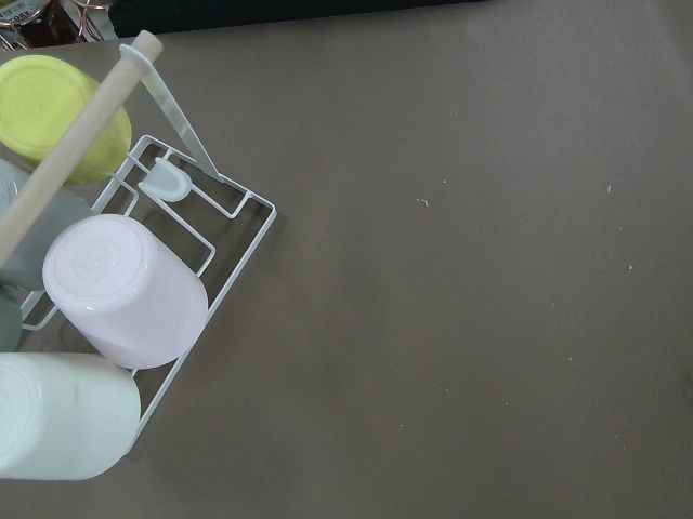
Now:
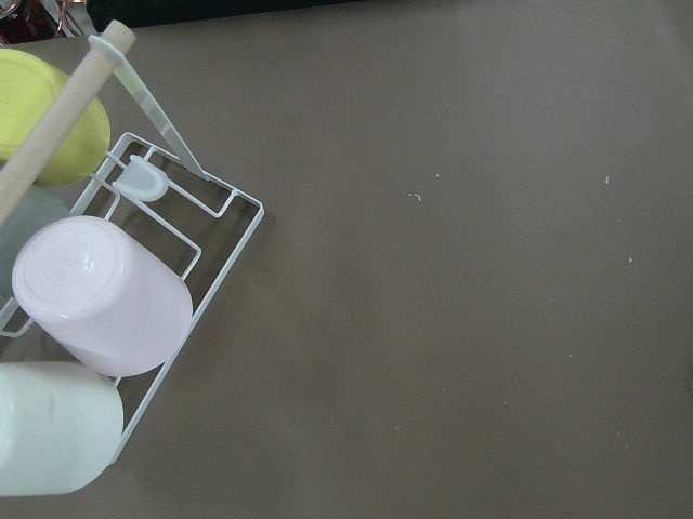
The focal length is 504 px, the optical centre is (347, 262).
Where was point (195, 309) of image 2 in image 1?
[209, 306]
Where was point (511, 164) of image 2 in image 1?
[516, 172]
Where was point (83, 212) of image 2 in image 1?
[103, 209]
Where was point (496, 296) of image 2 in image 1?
[499, 300]
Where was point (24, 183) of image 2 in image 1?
[57, 182]
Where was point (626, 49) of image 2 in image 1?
[630, 62]
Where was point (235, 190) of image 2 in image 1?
[249, 193]
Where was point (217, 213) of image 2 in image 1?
[231, 214]
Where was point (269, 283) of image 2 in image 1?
[279, 283]
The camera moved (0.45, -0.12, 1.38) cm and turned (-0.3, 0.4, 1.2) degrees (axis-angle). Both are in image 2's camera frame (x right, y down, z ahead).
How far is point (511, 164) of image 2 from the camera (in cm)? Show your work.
In image 1: (516, 172)
Lens distortion: small
Without the rotation = (516, 172) rotated by (0.3, -0.4, -1.2) degrees = (510, 166)
Disparity in y = 166 - 164 = 2 px, too small to triangulate
Depth ~ 43.2 cm
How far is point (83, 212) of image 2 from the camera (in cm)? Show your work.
In image 1: (103, 209)
Lens distortion: small
Without the rotation = (103, 209) rotated by (0.3, -0.4, -1.2) degrees = (97, 211)
Disparity in x = 97 - 83 = 14 px
Pixels from centre = 97 - 347 = -250 px
Depth = (focal length * move right - pixels from centre * move ahead) / disparity = (504 * 0.45 - (-250) * 1.38) / 14 = (226.8 - (-345)) / 14 = 571.8 / 14 = 40.8 cm
